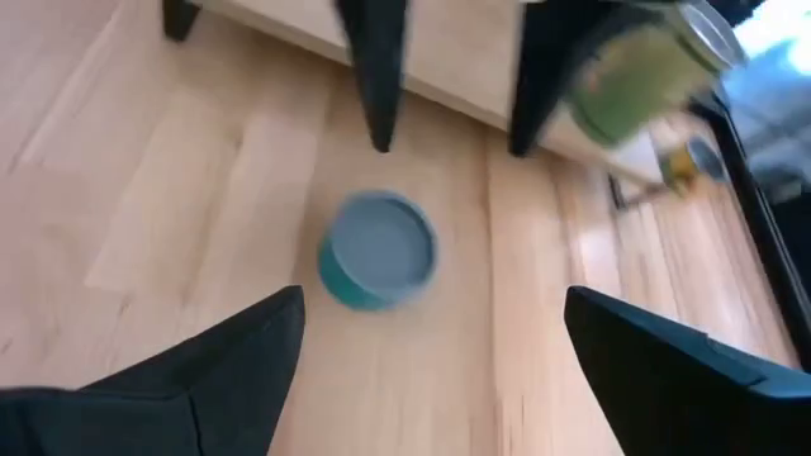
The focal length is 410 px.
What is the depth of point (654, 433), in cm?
7.6
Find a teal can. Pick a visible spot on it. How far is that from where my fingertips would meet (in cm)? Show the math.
Where the fingertips would meet: pixel (442, 301), depth ≈ 10.9 cm
Teal can: pixel (378, 245), depth ≈ 22.9 cm
Ahead = object depth - fingertip depth = 22.9 - 10.9 = 12.0 cm
Right of the fingertips ≈ -2.4 cm
Down from the fingertips ≈ -1.1 cm
Total distance = √(ahead² + right² + down²) = √(12.0² + (-2.4)² + (-1.1)²) = 12.3 cm
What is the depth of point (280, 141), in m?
0.26
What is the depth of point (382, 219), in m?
0.24
